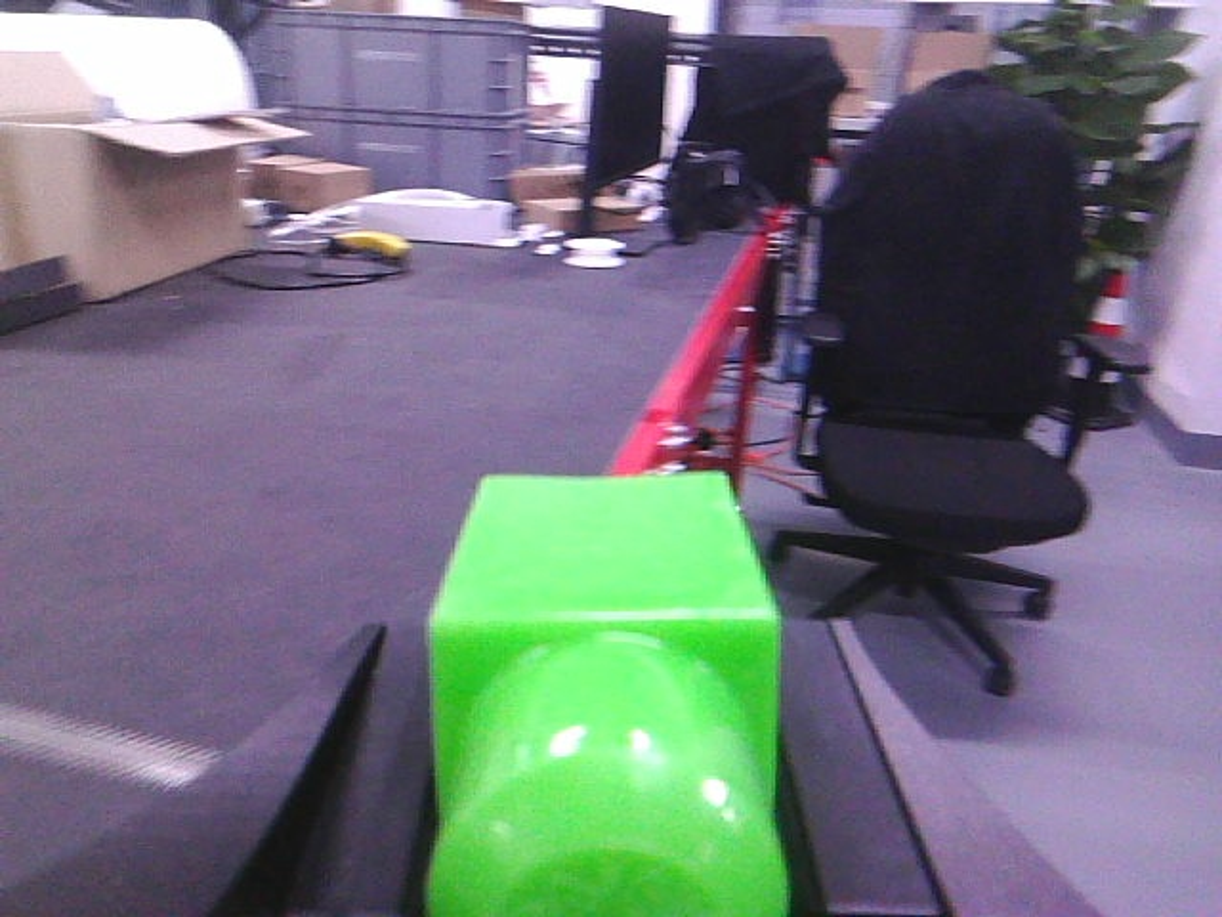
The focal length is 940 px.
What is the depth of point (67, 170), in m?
1.235
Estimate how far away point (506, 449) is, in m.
0.932
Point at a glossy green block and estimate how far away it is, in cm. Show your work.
Location: (604, 629)
Endpoints: (434, 694), (776, 694)
Span in the image = 776 - 434 = 342 px
True span ≈ 3.3 cm
Distance from the camera = focal length × true span / span in the image = 940 × 3.3 / 342 = 9.1 cm
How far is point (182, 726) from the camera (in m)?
0.538
